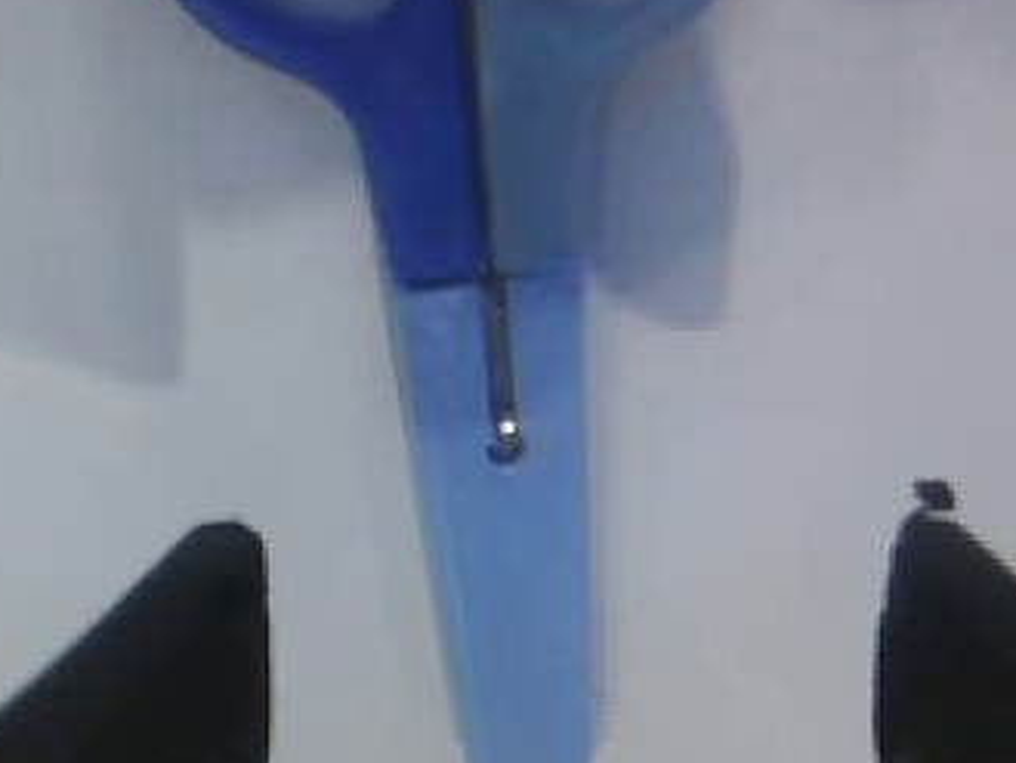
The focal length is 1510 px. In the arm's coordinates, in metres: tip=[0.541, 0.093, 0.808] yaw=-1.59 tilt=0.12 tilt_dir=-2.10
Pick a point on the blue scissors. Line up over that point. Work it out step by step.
Blue scissors: pixel (467, 84)
Spot straight below the gripper: (540, 435)
Gap right in the picture ≈ -0.007 m
Gap up in the picture ≈ 0.037 m
Picture right, in the arm's axes = (cos(yaw), sin(yaw)) = (cos(-1.59), sin(-1.59)) = (-0.019, -1.000)
Picture up, in the arm's axes = (-sin(yaw), cos(yaw)) = (1.000, -0.019)
Move = gap right × picture right + gap up × picture up = -0.007 × (-0.019, -1.000) + 0.037 × (1.000, -0.019) = (0.037, 0.006) m
Goal = tip + move = (0.541, 0.093) + (0.037, 0.006) = (0.578, 0.099) m
Length of the move = √(0.037² + 0.006²) = 0.037 m
Lined up before moving (within 0.02 m)? 0.037 ≥ 0.02, so no
